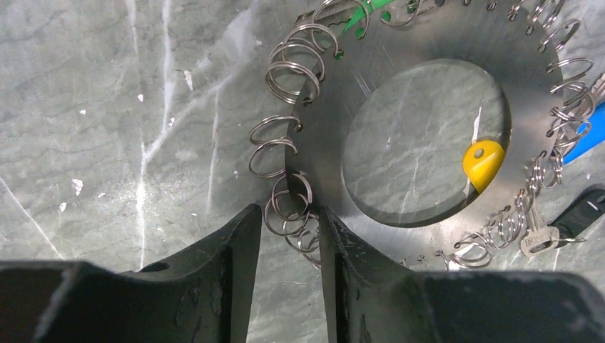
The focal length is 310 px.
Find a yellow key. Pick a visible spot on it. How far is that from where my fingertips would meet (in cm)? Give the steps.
Where the fingertips would meet: at (289, 209), depth ≈ 14.9 cm
Yellow key: at (484, 155), depth ≈ 16.3 cm
Ahead = object depth - fingertip depth = 16.3 - 14.9 = 1.4 cm
Right of the fingertips ≈ 10.4 cm
Down from the fingertips ≈ -2.7 cm
Straight-line distance = sqrt(ahead^2 + right^2 + down^2) = sqrt(1.4^2 + 10.4^2 + (-2.7)^2) = 10.8 cm
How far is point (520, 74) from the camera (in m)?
0.142
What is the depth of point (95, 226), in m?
0.142
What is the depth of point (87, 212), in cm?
13.9
